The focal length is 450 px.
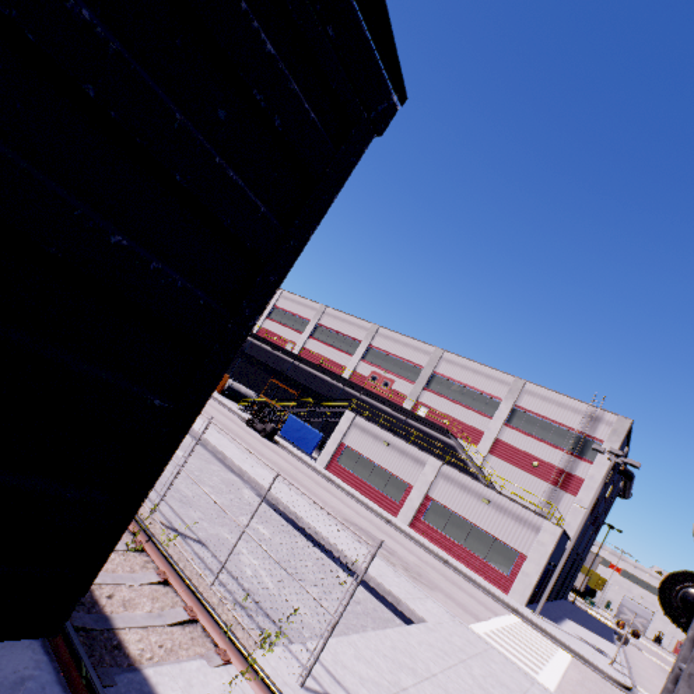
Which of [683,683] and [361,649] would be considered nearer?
[683,683]

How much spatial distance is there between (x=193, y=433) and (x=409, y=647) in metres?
12.5

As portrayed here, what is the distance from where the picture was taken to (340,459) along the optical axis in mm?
34850

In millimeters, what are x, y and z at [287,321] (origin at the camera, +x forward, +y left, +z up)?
(55545, 7497, 2986)

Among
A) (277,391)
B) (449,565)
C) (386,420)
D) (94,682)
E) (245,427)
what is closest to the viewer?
(94,682)

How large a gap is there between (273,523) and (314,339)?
128ft

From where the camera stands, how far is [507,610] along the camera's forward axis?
878 inches

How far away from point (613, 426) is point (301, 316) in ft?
111

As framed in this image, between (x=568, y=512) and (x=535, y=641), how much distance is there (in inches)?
649

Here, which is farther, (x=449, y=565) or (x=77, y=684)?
(x=449, y=565)

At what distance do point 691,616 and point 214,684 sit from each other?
5.58 meters

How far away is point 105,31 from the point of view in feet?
4.98

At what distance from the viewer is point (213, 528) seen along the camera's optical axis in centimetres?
979

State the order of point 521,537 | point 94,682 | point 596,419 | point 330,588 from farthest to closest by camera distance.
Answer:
point 596,419, point 521,537, point 330,588, point 94,682

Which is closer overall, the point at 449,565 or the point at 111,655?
the point at 111,655

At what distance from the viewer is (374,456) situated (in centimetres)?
3356

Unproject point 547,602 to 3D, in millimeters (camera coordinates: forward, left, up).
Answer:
(36806, -16410, -21116)

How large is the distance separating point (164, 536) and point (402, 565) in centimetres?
1296

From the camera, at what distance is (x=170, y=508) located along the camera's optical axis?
29.9 feet

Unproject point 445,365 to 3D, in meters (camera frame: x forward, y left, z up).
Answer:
(43.08, -9.30, -1.99)

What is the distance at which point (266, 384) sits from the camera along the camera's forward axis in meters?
52.5

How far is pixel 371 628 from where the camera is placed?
33.5ft

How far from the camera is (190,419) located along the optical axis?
2259 millimetres
